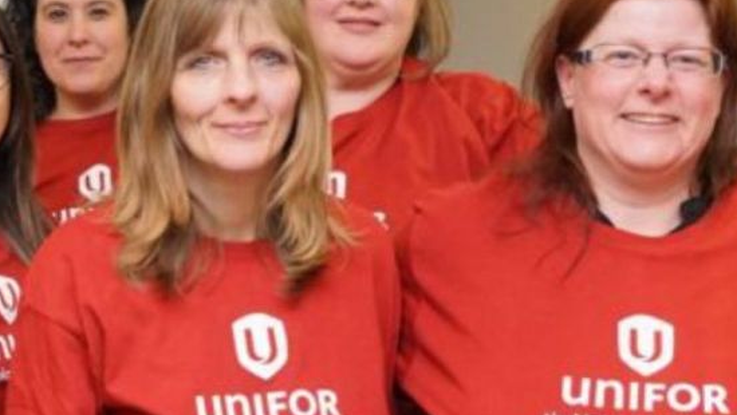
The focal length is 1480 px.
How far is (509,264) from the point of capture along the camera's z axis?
196cm

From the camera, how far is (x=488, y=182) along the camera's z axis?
6.80 ft

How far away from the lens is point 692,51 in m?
1.89

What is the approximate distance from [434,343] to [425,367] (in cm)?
4

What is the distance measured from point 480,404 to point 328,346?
8.1 inches

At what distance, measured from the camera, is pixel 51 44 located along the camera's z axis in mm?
2802

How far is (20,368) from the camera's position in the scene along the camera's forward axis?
1.78 meters

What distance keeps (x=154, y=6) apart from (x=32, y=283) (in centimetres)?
38

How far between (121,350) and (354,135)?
0.87 metres

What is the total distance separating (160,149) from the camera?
6.06 feet

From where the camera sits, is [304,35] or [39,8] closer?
[304,35]

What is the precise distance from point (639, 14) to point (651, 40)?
38mm

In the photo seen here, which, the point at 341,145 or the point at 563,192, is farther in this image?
the point at 341,145

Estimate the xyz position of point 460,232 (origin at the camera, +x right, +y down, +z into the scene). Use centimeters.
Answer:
(12, 3, 201)

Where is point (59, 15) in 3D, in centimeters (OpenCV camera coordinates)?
(-60, -37, 283)

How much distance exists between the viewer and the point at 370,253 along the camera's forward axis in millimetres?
1947

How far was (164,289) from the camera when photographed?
1.80 meters

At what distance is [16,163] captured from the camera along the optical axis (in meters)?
2.25

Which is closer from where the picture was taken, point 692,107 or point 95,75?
point 692,107

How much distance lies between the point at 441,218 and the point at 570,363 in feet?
0.96

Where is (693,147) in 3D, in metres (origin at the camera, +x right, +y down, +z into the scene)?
(0.42, -0.08, 1.91)
